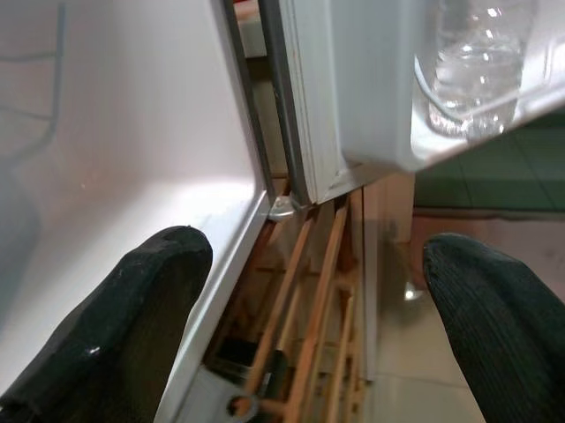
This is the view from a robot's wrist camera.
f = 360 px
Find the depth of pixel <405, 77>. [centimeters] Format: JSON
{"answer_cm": 21.8}
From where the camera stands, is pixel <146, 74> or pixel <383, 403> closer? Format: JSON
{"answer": "pixel <146, 74>"}
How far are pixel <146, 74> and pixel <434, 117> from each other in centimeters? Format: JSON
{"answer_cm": 22.4}
